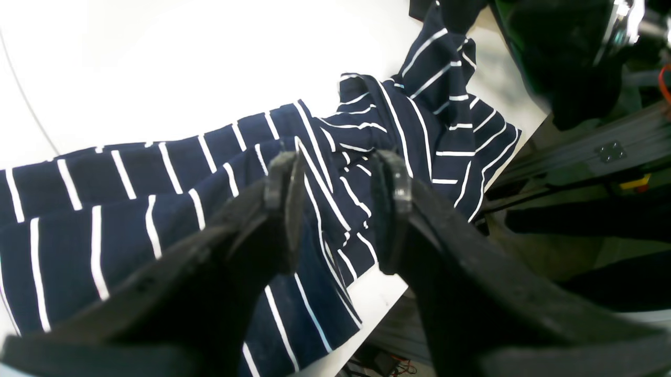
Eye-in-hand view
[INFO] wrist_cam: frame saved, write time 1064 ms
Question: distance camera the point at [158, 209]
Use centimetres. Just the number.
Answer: 18.8

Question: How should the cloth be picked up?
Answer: Pinch a raised fold gently.

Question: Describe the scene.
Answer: Dark navy fabric with white stripes lies crumpled on a white surface, with part of it stretching toward the upper right. Two blurry gripper fingers reach in from the bottom edge. Beyond the surface on the right is a dark, cluttered area.

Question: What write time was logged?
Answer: 1064 ms

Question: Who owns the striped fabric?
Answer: Can't tell from the photo.

